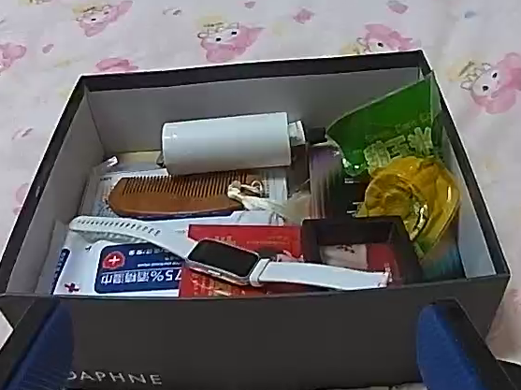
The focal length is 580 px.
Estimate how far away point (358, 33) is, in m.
0.666
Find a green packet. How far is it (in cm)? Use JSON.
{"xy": [388, 131], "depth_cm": 42.5}
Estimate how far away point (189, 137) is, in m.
0.450
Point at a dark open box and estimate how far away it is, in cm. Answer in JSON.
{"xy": [253, 341], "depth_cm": 31.9}
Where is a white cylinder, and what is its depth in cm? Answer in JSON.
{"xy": [229, 145], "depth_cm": 44.9}
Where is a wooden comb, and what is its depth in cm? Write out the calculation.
Location: (173, 196)
Opposite edges: (107, 201), (227, 192)
Apparent size = √((227 - 107)² + (201 - 192)²) = 120 px
Physical size ≈ 9.9 cm
Depth = focal length · physical size / apparent size = 580 · 9.9 / 120 = 47.9 cm
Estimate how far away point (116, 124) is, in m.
0.520
